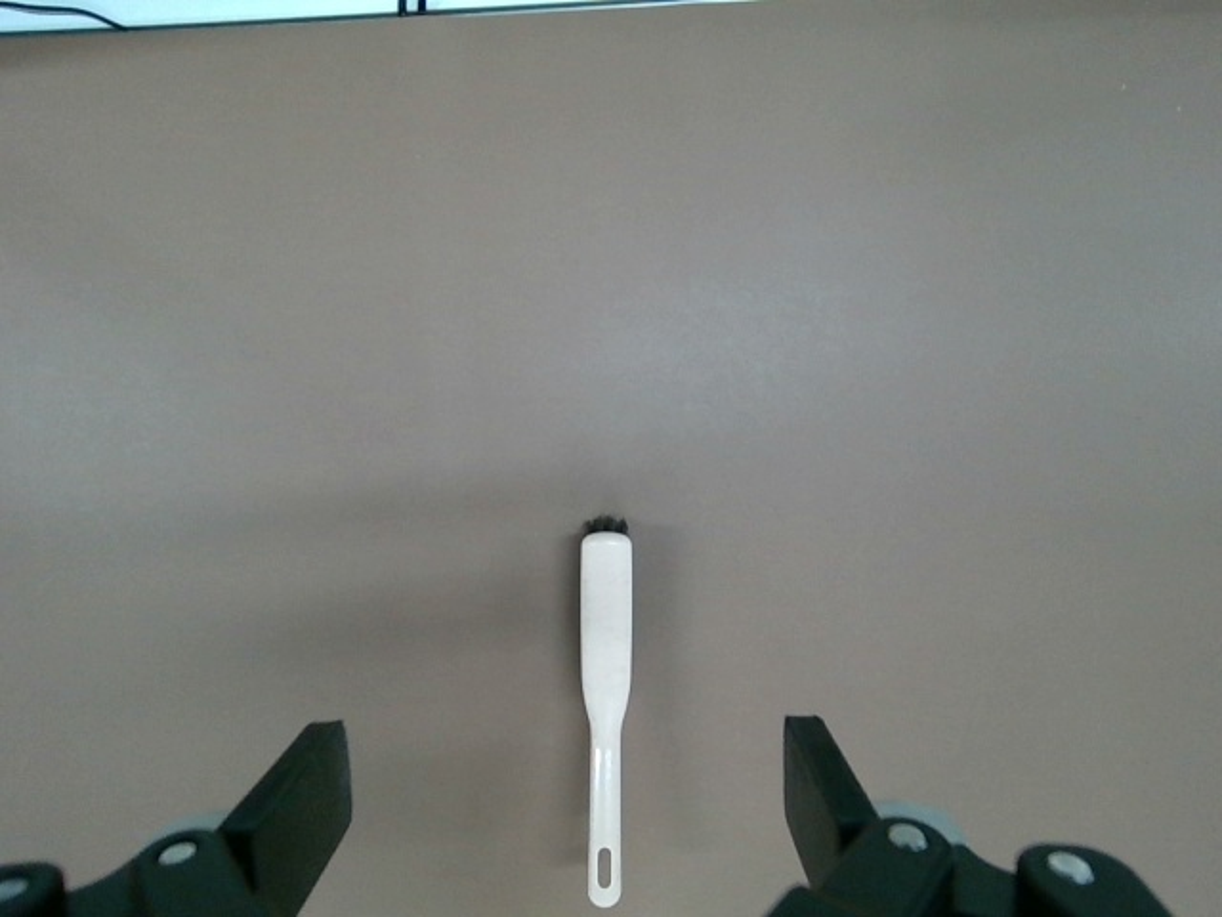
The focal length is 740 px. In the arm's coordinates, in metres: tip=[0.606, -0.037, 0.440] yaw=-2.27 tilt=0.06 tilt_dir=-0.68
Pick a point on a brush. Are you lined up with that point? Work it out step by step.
Brush: at (604, 545)
Going straight down, the gripper lands at: (598, 503)
Gap right in the picture ≈ 0.005 m
Gap up in the picture ≈ -0.026 m
Picture right, in the arm's axes = (cos(yaw), sin(yaw)) = (cos(-2.27), sin(-2.27)) = (-0.644, -0.765)
Picture up, in the arm's axes = (-sin(yaw), cos(yaw)) = (0.765, -0.644)
Move = gap right × picture right + gap up × picture up = 0.005 × (-0.644, -0.765) + (-0.026) × (0.765, -0.644) = (-0.023, 0.013) m
New position = tip + move = (0.606, -0.037) + (-0.023, 0.013) = (0.583, -0.024) m
Length of the move = √((-0.023)² + 0.013²) = 0.026 m
Lined up (within 0.02 m)? 0.026 ≥ 0.02, so no
